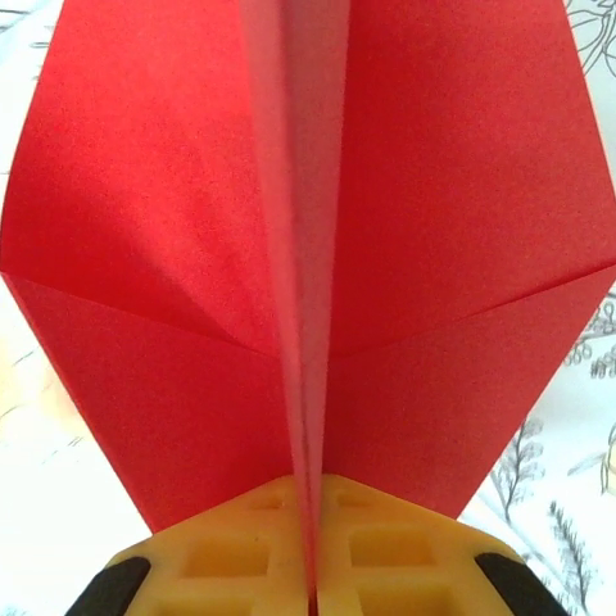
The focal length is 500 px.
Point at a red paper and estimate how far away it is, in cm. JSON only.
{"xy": [250, 182], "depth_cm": 9.6}
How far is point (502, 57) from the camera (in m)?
0.10
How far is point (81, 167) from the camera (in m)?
0.10
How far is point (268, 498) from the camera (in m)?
0.08
